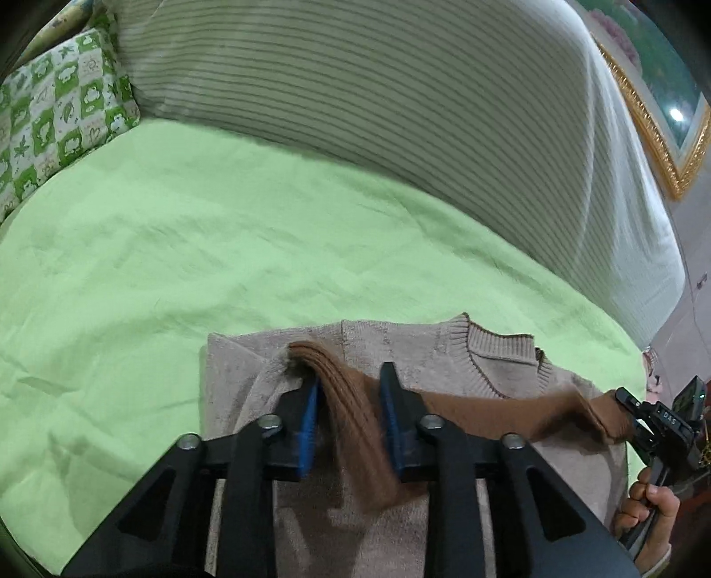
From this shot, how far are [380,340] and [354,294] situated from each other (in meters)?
0.052

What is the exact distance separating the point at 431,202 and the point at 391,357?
202 millimetres

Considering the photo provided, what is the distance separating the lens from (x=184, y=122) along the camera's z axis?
226 mm

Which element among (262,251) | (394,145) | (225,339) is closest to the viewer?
(225,339)

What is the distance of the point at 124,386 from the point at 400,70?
1.237 ft

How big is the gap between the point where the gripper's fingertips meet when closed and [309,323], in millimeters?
72

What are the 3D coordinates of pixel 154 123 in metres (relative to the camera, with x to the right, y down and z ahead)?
(-0.243, -0.213, 0.221)

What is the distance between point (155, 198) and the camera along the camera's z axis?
190 mm

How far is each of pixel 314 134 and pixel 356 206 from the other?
11.6 centimetres

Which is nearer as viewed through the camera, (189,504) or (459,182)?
(189,504)

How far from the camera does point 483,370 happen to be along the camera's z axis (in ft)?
0.643

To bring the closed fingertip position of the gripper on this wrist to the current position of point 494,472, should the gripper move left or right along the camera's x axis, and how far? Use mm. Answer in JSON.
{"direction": "right", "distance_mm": 43}

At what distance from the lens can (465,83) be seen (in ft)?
0.669

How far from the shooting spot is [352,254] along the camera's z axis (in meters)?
0.241

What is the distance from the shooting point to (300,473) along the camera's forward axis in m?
0.064

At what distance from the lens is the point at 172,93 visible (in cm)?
20.4

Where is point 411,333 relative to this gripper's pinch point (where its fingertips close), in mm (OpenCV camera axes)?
(44, -8, 62)

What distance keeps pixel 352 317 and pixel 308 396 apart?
118 mm

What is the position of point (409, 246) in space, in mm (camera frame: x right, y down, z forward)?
(59, -52, 274)

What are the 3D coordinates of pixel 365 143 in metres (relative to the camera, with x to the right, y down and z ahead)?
(0.017, -0.185, 0.295)

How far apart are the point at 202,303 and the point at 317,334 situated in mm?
83

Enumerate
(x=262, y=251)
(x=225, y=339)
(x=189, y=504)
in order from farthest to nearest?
(x=262, y=251) → (x=225, y=339) → (x=189, y=504)

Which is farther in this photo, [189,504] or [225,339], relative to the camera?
[225,339]

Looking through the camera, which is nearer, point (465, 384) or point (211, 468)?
point (211, 468)

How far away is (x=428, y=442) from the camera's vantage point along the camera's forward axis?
7.2 centimetres

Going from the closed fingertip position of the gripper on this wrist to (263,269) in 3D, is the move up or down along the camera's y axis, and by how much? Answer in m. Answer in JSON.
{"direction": "up", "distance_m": 0.055}

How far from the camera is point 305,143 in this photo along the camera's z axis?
29.4 centimetres
